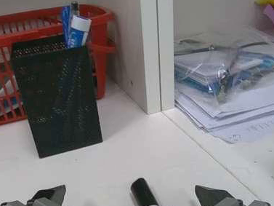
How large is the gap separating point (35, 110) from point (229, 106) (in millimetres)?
216

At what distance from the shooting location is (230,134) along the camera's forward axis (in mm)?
307

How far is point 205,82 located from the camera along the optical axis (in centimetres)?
36.3

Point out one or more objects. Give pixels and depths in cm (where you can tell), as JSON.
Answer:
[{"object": "black pen", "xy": [144, 197], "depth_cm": 21.4}, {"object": "blue pen", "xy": [65, 20], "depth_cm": 27.5}, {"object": "black mesh holder", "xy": [59, 98]}]

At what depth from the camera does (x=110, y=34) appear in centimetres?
42.4

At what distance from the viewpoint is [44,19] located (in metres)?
0.48

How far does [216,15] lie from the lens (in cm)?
62.7

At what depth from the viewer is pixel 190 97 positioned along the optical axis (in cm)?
36.2

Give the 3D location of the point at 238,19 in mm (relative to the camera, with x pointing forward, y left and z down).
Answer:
(652, -221, -181)

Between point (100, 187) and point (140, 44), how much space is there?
167 millimetres

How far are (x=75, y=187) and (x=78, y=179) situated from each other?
1.1cm

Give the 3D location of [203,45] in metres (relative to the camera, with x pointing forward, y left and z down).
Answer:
(0.460, -0.102, -0.088)

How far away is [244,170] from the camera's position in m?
0.26

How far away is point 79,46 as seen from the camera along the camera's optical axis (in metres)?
0.27

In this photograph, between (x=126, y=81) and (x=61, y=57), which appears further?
(x=126, y=81)

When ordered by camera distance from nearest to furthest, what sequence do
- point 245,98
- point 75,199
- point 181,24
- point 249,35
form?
1. point 75,199
2. point 245,98
3. point 249,35
4. point 181,24

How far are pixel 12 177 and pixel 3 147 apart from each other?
64 millimetres
